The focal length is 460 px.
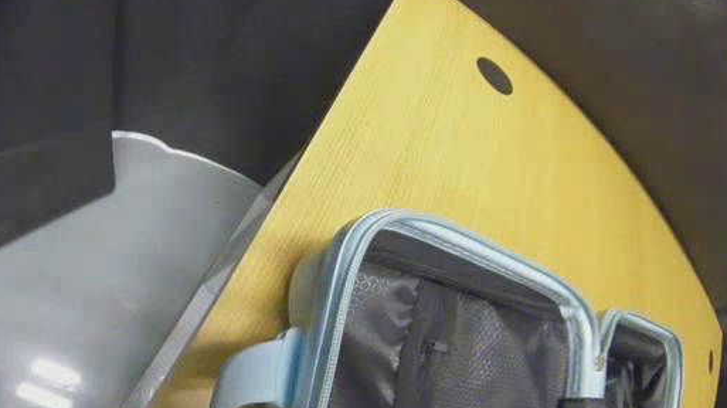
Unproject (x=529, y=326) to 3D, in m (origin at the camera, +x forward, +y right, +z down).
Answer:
(0.275, 0.113, 0.084)

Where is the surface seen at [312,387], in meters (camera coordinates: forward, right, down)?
(0.158, -0.016, 0.078)

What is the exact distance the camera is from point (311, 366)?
6.42 inches

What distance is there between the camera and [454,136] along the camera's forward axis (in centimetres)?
38.3

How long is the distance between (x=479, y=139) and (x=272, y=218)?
244 millimetres

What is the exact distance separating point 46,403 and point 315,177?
0.788 meters

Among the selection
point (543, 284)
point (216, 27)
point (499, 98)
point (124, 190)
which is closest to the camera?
point (543, 284)

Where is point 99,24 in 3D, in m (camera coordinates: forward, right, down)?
(0.521, -0.347, -0.306)

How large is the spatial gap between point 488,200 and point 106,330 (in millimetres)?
759

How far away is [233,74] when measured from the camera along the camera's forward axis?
74.5 cm

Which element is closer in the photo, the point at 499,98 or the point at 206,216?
the point at 499,98

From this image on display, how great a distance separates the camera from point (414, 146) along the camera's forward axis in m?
0.345

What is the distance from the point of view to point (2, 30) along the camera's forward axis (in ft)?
1.287

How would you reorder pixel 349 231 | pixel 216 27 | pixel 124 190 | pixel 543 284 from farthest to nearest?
pixel 124 190 → pixel 216 27 → pixel 543 284 → pixel 349 231

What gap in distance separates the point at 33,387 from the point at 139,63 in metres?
0.732

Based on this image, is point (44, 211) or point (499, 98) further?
point (44, 211)

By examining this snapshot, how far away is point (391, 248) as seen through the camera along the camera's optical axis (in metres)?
0.228

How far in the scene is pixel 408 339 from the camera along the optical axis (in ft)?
0.761

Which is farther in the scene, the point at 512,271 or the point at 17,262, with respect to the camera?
the point at 17,262

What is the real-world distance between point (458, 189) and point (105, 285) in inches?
29.39

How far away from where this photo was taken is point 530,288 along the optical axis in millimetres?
267

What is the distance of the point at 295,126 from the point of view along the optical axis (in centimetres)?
85.0

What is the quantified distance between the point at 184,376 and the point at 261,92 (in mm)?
691
